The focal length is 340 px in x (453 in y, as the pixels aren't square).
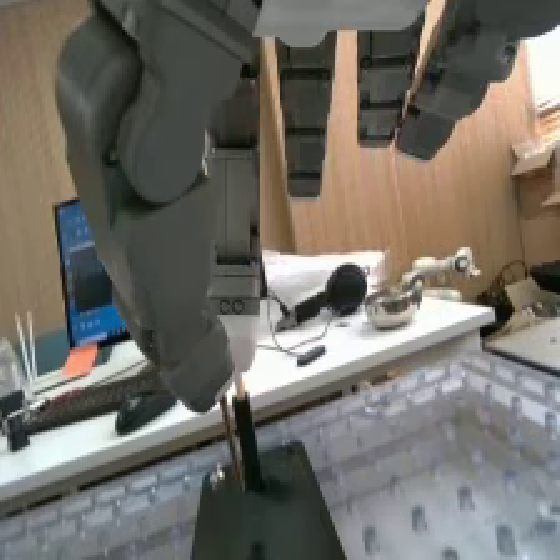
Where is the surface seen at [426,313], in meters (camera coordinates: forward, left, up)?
(0.703, -0.293, -0.055)

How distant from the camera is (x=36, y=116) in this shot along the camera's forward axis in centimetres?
248.5

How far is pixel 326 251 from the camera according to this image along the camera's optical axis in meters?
2.487

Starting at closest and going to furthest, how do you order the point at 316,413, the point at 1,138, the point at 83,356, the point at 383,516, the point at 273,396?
1. the point at 383,516
2. the point at 316,413
3. the point at 273,396
4. the point at 83,356
5. the point at 1,138

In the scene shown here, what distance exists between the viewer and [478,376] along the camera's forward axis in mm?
268

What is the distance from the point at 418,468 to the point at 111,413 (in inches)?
25.93

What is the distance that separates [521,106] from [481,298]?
124.2 cm

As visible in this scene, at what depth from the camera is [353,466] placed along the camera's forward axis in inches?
8.29

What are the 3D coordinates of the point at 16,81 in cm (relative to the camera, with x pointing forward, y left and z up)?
(247.0, 194.2, 108.0)

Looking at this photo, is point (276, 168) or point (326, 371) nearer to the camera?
point (326, 371)

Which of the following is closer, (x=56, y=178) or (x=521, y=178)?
(x=56, y=178)

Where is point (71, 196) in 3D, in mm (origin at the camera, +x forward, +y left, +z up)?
(2499, 1562, 457)

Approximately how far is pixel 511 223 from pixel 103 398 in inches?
121.78

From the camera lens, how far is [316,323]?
2.917 ft

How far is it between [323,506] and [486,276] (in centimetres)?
304.0

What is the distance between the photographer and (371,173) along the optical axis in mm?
2550

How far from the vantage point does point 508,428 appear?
20.1 centimetres

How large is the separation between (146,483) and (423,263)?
2.376 m

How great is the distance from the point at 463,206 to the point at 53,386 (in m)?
2.794

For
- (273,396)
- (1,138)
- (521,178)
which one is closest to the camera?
(273,396)

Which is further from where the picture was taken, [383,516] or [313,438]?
[313,438]

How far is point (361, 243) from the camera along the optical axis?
99.87 inches

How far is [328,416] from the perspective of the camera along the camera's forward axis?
276mm
